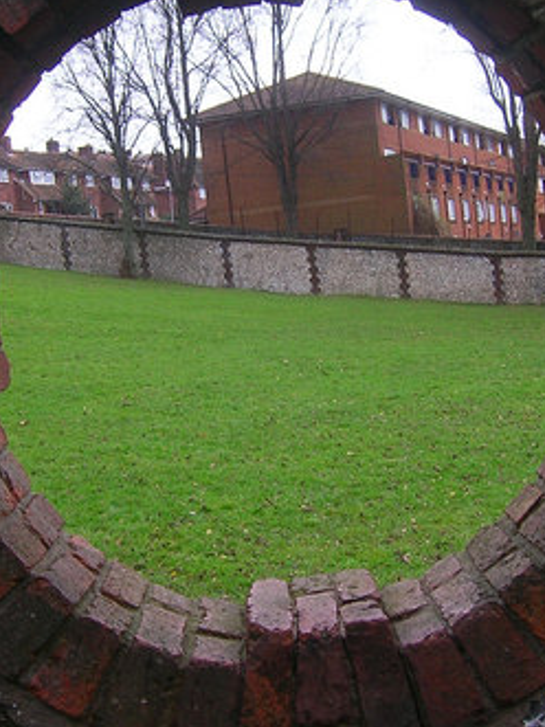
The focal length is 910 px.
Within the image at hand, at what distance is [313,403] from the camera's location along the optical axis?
9.70m

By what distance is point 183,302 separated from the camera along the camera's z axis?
21.5m

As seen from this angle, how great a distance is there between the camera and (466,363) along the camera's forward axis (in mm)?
12319

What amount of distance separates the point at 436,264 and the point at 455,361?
541 inches

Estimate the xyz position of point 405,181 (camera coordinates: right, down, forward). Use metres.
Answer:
(6.10, -8.36, 41.87)

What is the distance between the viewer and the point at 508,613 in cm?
185

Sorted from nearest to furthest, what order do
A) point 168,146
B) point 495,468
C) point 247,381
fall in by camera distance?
point 495,468 < point 247,381 < point 168,146

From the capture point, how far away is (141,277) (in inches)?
1167

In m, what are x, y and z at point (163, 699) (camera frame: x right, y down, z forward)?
(-0.22, 0.67, 1.82)

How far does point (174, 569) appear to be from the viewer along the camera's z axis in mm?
4743

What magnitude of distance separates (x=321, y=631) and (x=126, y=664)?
1.30ft

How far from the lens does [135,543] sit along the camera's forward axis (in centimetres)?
518

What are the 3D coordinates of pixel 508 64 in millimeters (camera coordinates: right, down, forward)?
(518, -655, 1998)

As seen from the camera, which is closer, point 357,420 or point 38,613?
point 38,613

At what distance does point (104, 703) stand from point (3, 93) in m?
1.27

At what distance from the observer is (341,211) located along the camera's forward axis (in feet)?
141

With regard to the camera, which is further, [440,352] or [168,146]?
[168,146]

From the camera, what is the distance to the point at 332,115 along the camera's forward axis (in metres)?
40.3

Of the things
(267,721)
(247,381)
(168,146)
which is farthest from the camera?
(168,146)

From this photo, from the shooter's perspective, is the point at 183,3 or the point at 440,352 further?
the point at 440,352

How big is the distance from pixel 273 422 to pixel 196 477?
208 cm

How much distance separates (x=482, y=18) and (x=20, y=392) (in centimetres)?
878

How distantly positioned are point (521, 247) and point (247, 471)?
20981mm
